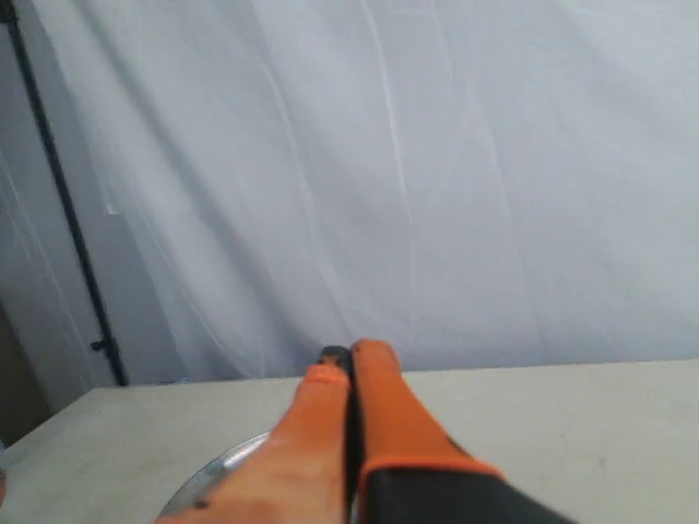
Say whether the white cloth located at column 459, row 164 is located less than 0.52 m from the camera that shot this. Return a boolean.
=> False
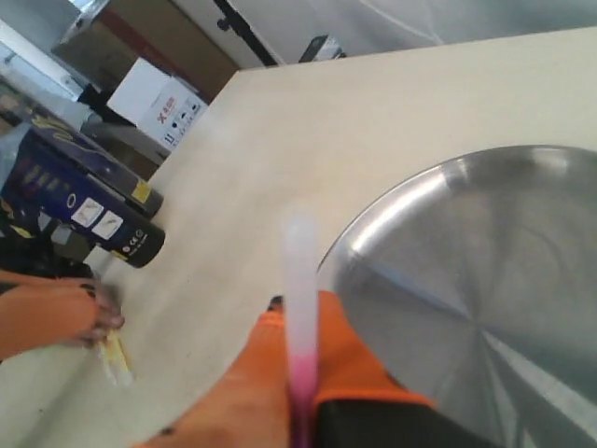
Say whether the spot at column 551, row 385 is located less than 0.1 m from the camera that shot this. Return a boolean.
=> False
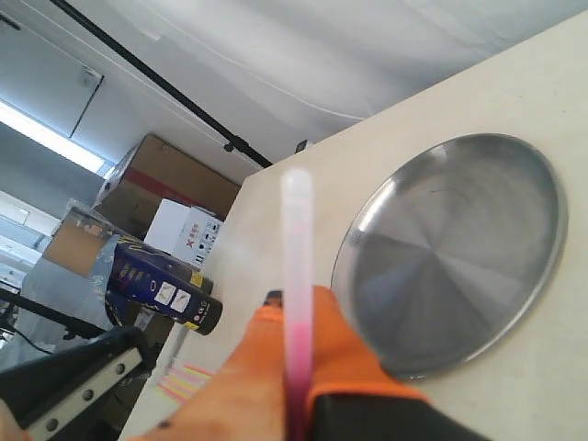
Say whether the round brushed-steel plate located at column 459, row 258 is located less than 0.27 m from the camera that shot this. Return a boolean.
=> False
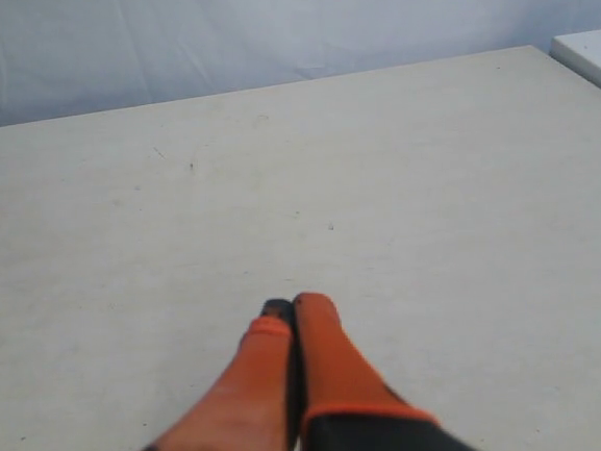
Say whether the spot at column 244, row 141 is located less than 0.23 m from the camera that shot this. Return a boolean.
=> False
